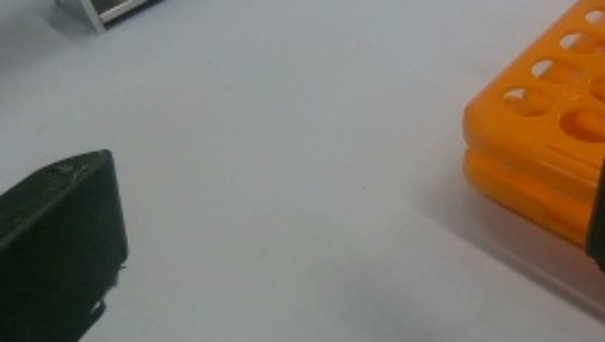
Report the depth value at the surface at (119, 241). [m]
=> 0.085 meters
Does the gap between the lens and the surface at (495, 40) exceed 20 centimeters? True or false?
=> true
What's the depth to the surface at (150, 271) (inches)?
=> 8.2 inches
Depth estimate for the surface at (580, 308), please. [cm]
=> 16.1 centimeters
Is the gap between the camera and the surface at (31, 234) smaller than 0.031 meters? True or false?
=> false
